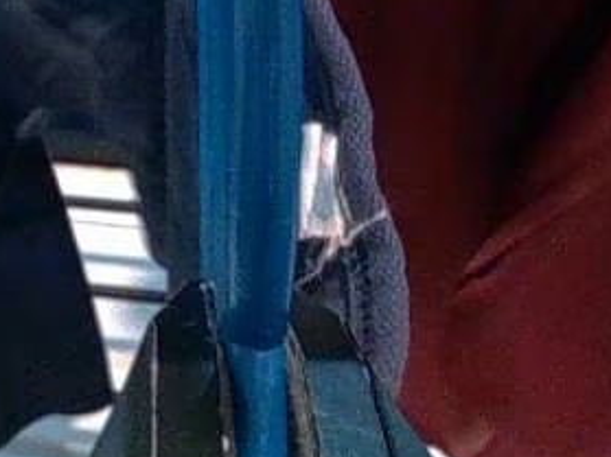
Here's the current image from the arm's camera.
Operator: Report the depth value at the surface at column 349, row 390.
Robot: 0.083 meters
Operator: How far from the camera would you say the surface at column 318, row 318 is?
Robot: 0.090 meters
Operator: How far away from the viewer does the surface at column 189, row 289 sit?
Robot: 0.089 meters
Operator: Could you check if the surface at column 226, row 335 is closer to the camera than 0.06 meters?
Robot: no
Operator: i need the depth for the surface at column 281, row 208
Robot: 0.077 meters
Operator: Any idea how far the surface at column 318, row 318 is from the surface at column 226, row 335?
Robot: 0.010 meters
